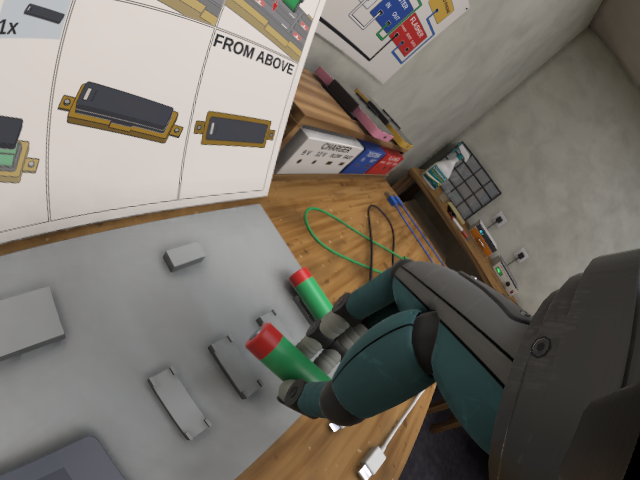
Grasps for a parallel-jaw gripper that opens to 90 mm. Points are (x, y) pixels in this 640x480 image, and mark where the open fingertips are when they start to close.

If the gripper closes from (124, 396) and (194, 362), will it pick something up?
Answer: Yes

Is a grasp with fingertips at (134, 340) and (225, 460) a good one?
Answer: Yes

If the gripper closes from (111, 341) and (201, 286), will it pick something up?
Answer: No

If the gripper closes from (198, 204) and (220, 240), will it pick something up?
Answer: No

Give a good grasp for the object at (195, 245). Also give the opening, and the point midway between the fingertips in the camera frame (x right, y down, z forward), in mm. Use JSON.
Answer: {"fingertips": [[171, 237], [196, 280]], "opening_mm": 36, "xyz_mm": [-96, 13, 186]}

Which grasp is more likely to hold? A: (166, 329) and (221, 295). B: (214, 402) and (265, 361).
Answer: B

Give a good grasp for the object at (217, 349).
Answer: [[210, 382], [253, 354]]

